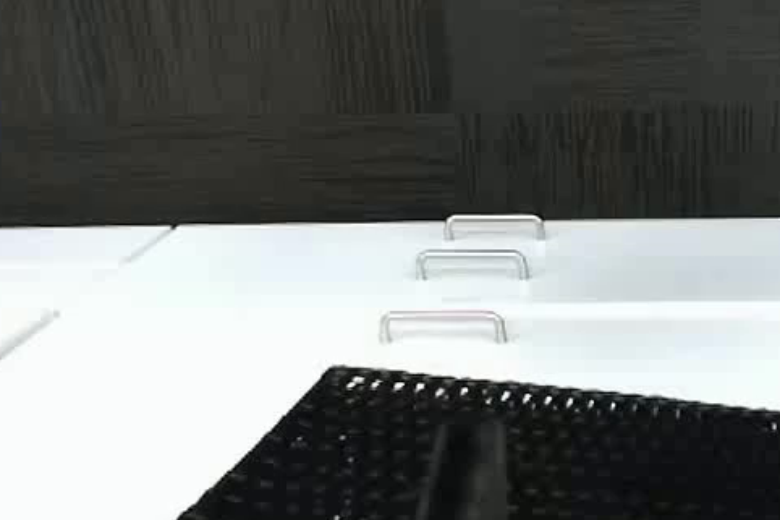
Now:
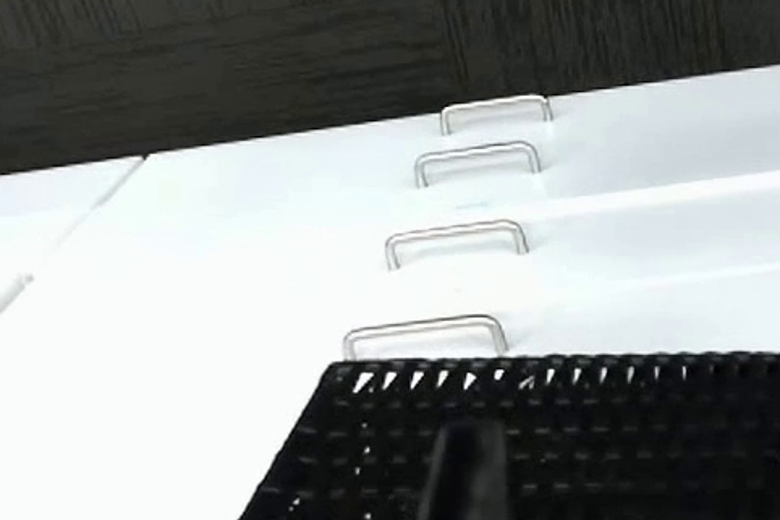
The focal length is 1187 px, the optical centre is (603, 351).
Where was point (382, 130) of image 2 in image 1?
[392, 229]
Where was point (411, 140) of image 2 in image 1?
[417, 240]
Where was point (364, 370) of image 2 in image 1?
[357, 374]
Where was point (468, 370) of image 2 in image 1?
[442, 386]
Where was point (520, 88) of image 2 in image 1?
[520, 209]
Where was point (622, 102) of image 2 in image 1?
[609, 233]
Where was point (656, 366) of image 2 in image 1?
[592, 400]
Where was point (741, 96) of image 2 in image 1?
[715, 240]
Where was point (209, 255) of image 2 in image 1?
[222, 313]
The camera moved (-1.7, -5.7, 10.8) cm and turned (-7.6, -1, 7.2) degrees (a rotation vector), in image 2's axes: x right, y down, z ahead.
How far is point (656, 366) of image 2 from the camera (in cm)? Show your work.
Match in image 1: (592, 400)
Lens distortion: small
Without the rotation = (592, 400) rotated by (7.6, 1, -7.2) degrees = (609, 242)
Shift in y = 242 - 366 = -124 px
Pixels from centre = 242 - 351 = -109 px
Depth = (focal length · move down - pixels from centre · move ahead) / shift = (1187 · (-5.7) - (-109) · 10.8) / (-124) = (-6765.9 - (-1177.2)) / (-124) = -5588.7 / (-124) = 45.1 cm
